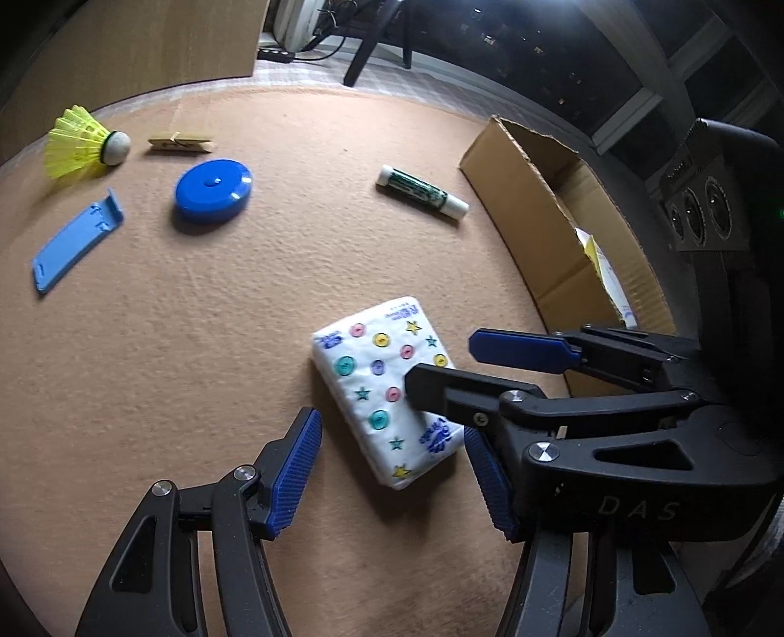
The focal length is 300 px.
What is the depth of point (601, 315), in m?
0.164
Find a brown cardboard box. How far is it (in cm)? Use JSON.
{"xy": [534, 186], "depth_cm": 18.5}
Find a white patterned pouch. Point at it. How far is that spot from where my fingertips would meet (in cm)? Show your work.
Where the fingertips would meet: pixel (393, 412), depth ~ 13.1 cm
White patterned pouch: pixel (363, 356), depth ~ 12.2 cm
Ahead = object depth - fingertip depth = 12.2 - 13.1 = -0.9 cm
Right of the fingertips ~ -1.2 cm
Down from the fingertips ~ -2.5 cm
Distance = sqrt(ahead**2 + right**2 + down**2) = sqrt((-0.9)**2 + (-1.2)**2 + (-2.5)**2) = 2.9 cm
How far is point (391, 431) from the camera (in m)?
0.117
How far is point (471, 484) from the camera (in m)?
0.148
